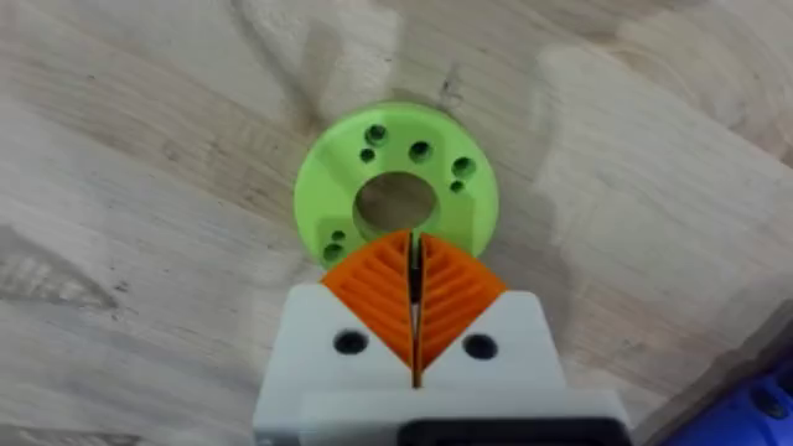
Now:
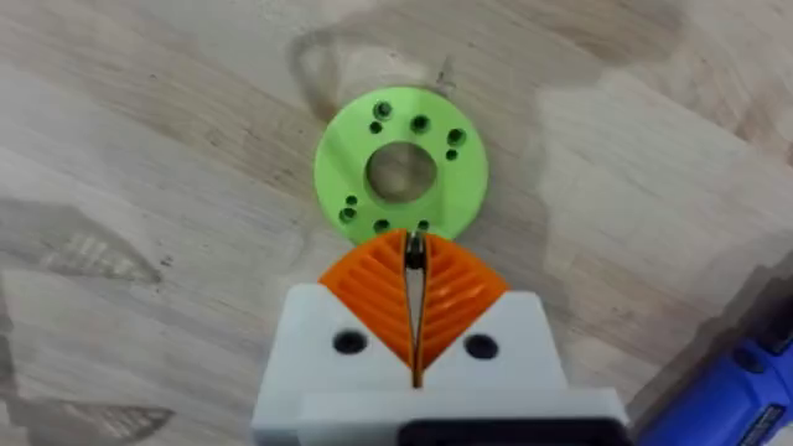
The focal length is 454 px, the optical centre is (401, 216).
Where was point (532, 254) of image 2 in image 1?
[539, 285]
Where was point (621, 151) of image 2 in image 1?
[650, 177]
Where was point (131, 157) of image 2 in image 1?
[73, 172]
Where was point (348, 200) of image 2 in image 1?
[334, 235]
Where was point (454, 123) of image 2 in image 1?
[460, 150]
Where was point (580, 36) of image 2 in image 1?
[615, 42]
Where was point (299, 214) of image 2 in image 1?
[275, 239]
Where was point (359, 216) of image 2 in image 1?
[346, 249]
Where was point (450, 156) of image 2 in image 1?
[455, 188]
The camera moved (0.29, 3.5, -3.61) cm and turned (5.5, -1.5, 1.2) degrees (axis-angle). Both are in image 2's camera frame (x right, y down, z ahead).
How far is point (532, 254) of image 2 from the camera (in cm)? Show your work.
In image 1: (539, 285)
Lens distortion: small
Corrected for the turn = (539, 285) rotated by (-5.5, 1.5, -1.2) degrees = (557, 328)
Disparity in y = 328 − 254 = 74 px
Pixels from centre = 328 − 216 = 112 px
Depth = (focal length × move down − pixels from centre × move ahead) ÷ disparity = (454 × 3.5 − 112 × (-3.61)) ÷ 74 = (1589 − (-404.32)) ÷ 74 = 1993.32 ÷ 74 = 26.9 cm
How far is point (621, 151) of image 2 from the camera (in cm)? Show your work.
In image 1: (650, 177)
Lens distortion: small
Corrected for the turn = (650, 177) rotated by (-5.5, 1.5, -1.2) degrees = (664, 215)
Disparity in y = 215 − 151 = 64 px
Pixels from centre = 215 − 216 = -1 px
Depth = (focal length × move down − pixels from centre × move ahead) ÷ disparity = (454 × 3.5 − (-1) × (-3.61)) ÷ 64 = (1589 − 3.61) ÷ 64 = 1585.39 ÷ 64 = 24.8 cm
